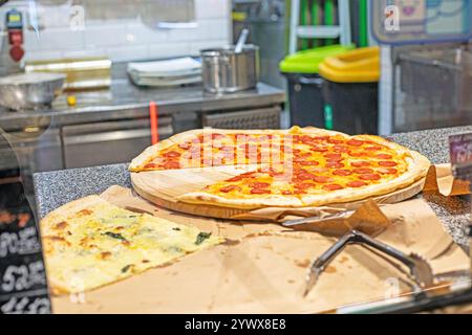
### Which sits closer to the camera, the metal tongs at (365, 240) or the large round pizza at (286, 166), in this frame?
the metal tongs

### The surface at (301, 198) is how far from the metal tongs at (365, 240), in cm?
about 23 centimetres

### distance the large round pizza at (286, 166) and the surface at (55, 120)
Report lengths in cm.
about 97 centimetres

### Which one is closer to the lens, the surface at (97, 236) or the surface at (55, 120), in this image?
the surface at (97, 236)

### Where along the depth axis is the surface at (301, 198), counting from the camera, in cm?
about 163 centimetres

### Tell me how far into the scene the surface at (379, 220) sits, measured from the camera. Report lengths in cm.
about 148 centimetres

